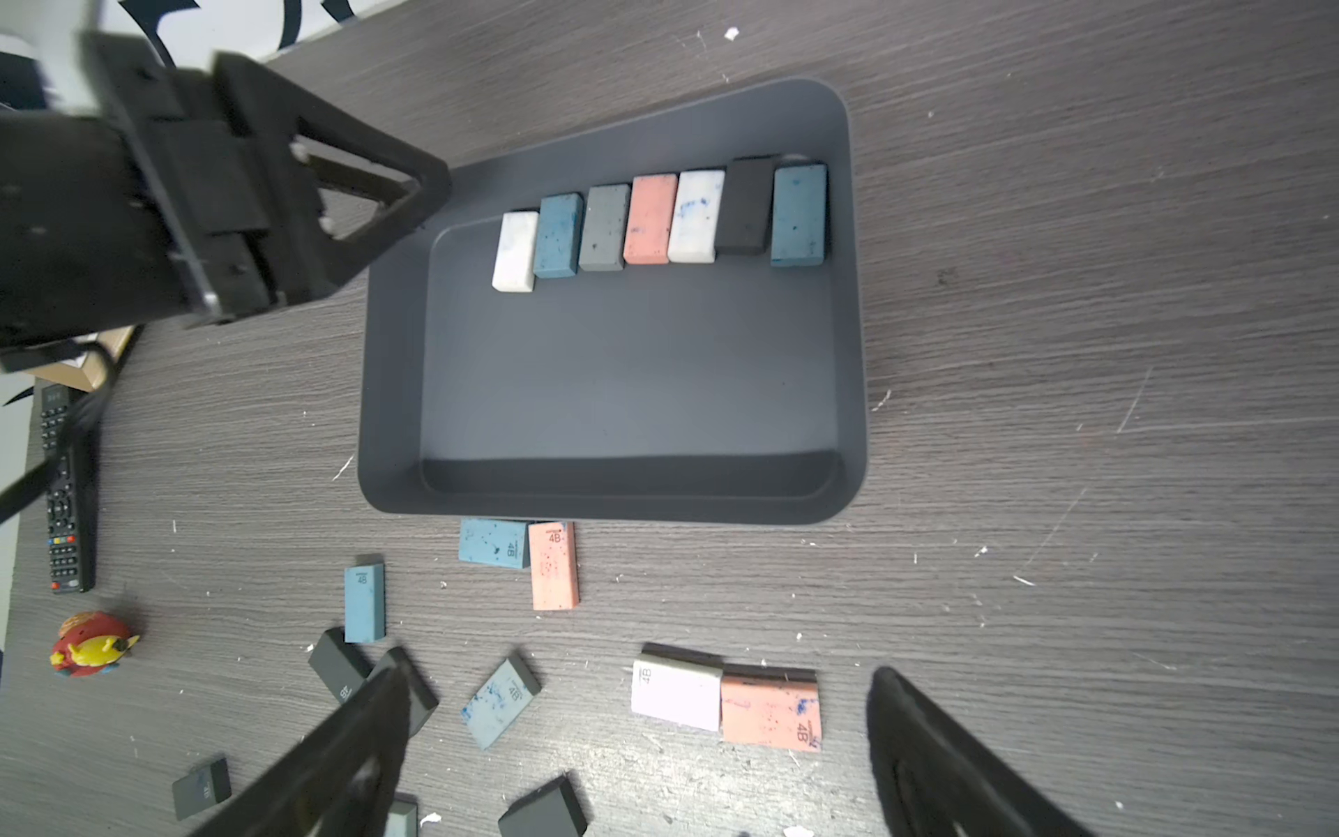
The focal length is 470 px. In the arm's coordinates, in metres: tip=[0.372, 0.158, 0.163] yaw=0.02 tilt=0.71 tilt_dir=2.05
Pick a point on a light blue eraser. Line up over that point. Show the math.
Light blue eraser: pixel (495, 542)
Where the gripper would land: (760, 577)
Offset right in the picture ≈ -0.151 m
Offset up in the picture ≈ 0.012 m
Picture right, in the arm's axes = (cos(yaw), sin(yaw)) = (cos(0.02), sin(0.02)) = (1.000, 0.020)
Picture up, in the arm's axes = (-sin(yaw), cos(yaw)) = (-0.020, 1.000)
Move = offset right × picture right + offset up × picture up = -0.151 × (1.000, 0.020) + 0.012 × (-0.020, 1.000) = (-0.151, 0.009) m
Goal = tip + move = (0.372, 0.158) + (-0.151, 0.009) = (0.221, 0.167) m
Length of the move = √((-0.151)² + 0.009²) = 0.151 m
Lined up before moving (within 0.02 m)? 0.151 ≥ 0.02, so no
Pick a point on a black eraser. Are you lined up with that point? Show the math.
Black eraser: pixel (202, 789)
Where the gripper would land: (760, 577)
Offset right in the picture ≈ -0.382 m
Offset up in the picture ≈ -0.151 m
Picture right, in the arm's axes = (cos(yaw), sin(yaw)) = (cos(0.02), sin(0.02)) = (1.000, 0.020)
Picture up, in the arm's axes = (-sin(yaw), cos(yaw)) = (-0.020, 1.000)
Move = offset right × picture right + offset up × picture up = -0.382 × (1.000, 0.020) + (-0.151) × (-0.020, 1.000) = (-0.379, -0.159) m
Goal = tip + move = (0.372, 0.158) + (-0.379, -0.159) = (-0.007, -0.001) m
Length of the move = √((-0.379)² + (-0.159)²) = 0.411 m
Lined up (within 0.02 m)? 0.411 ≥ 0.02, so no
